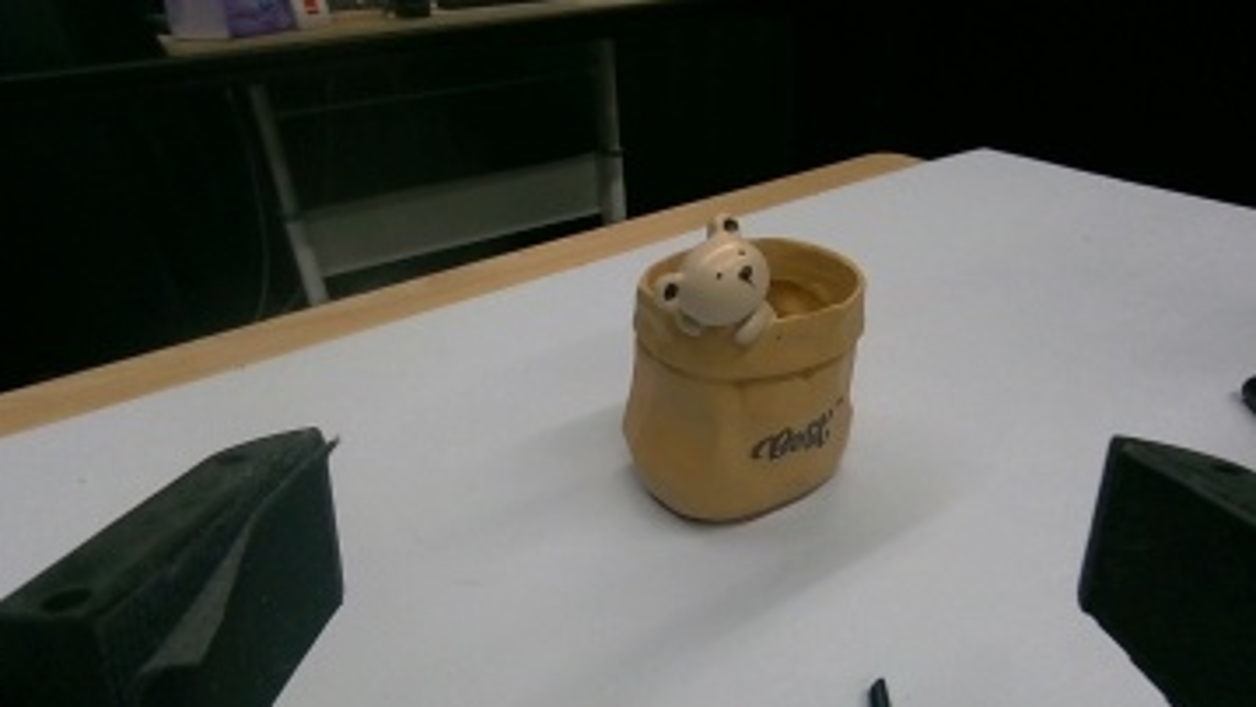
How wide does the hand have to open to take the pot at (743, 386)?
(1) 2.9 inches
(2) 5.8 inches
1
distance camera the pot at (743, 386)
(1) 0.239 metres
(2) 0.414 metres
1
